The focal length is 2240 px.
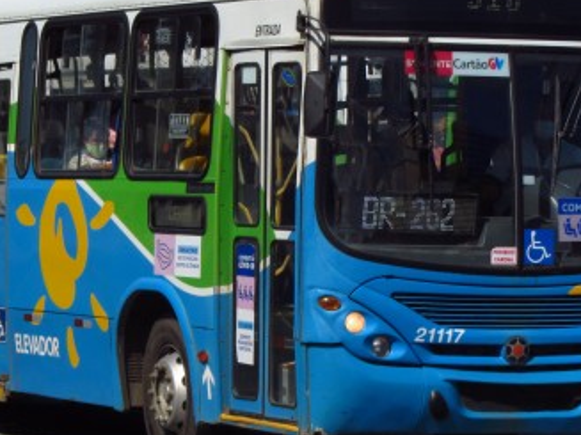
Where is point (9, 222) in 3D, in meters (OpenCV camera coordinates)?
(-1.98, 0.04, 15.79)

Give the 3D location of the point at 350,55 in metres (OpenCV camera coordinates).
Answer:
(0.33, -0.90, 12.45)

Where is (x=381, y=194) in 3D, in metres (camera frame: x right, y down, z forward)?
(0.50, -0.13, 12.44)

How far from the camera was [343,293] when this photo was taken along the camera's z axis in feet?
40.5

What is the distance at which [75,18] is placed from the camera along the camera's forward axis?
15.1 metres

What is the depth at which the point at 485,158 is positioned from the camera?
41.2 feet

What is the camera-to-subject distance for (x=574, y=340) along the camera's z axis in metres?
12.8

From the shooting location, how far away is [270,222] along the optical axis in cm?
1284

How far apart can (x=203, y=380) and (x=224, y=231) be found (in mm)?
912

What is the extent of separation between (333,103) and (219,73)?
1.29 meters

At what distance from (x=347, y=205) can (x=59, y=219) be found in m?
3.30

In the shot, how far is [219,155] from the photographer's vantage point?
13.3m

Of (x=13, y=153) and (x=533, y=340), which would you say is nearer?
(x=533, y=340)

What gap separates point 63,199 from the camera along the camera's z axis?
1509cm

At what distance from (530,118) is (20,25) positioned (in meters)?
4.58

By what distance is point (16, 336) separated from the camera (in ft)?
51.6

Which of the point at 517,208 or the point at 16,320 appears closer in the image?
the point at 517,208

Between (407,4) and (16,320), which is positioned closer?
(407,4)

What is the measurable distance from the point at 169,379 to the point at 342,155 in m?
2.20

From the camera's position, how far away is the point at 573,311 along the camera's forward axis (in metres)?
12.8

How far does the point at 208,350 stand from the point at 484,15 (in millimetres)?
2567
